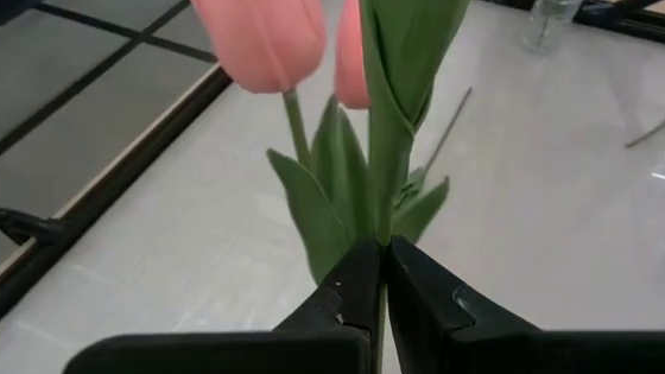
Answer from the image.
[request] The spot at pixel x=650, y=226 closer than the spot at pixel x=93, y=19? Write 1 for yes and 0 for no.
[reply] 1
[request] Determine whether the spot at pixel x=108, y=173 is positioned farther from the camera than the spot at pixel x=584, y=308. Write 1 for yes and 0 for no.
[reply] 1
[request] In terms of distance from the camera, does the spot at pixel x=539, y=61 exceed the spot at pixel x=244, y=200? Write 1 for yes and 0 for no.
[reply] 1
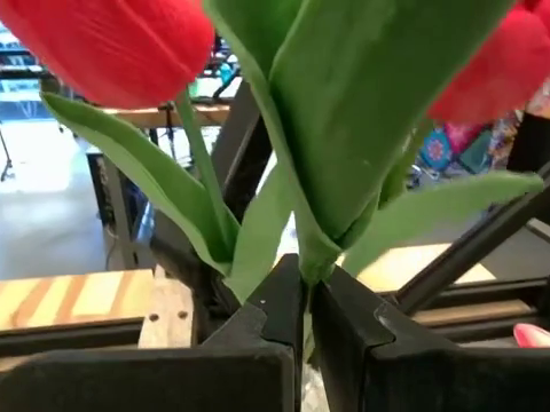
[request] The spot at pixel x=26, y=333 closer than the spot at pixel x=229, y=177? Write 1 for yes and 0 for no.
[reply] 0
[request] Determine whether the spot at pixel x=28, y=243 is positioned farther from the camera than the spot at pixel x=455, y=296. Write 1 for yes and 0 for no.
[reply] 1
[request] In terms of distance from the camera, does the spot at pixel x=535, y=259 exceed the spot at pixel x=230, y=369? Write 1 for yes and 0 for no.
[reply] 1
